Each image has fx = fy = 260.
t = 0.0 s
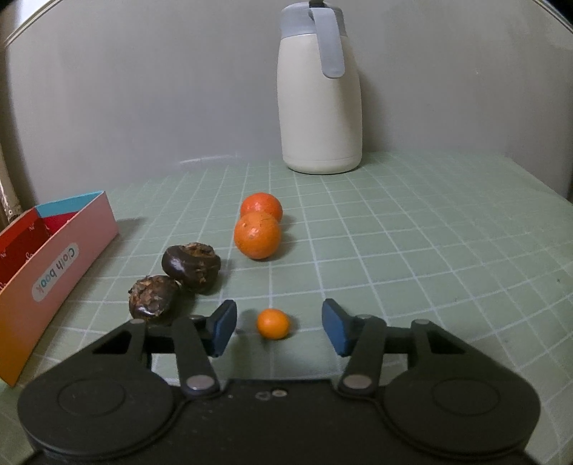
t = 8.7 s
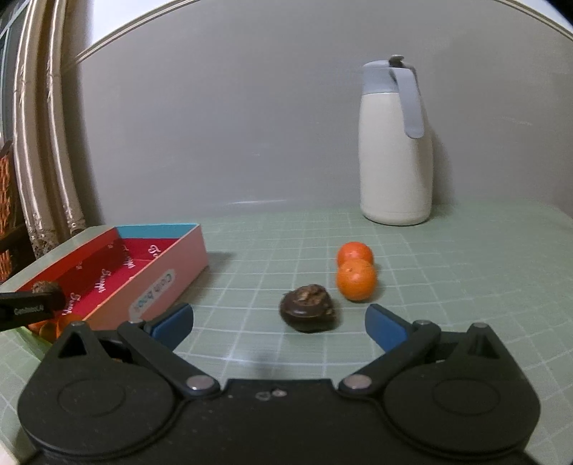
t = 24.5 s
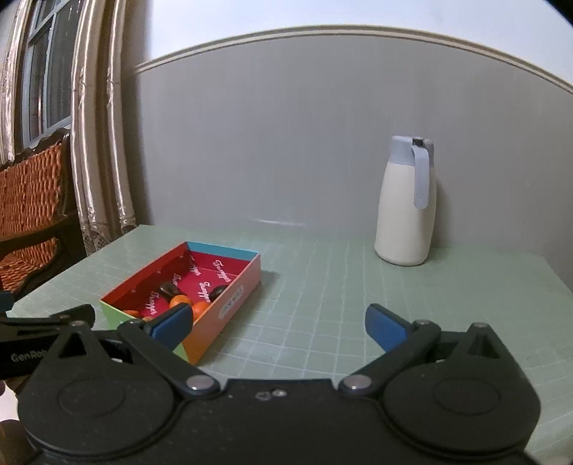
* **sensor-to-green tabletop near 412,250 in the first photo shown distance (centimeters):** 22
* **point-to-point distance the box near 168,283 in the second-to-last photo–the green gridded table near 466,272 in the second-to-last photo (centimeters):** 34
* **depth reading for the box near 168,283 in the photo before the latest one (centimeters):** 27
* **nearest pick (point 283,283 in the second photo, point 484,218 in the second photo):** point 283,283 in the second photo
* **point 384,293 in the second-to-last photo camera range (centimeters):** 26
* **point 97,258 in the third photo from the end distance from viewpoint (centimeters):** 26
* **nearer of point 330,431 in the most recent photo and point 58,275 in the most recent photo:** point 330,431 in the most recent photo
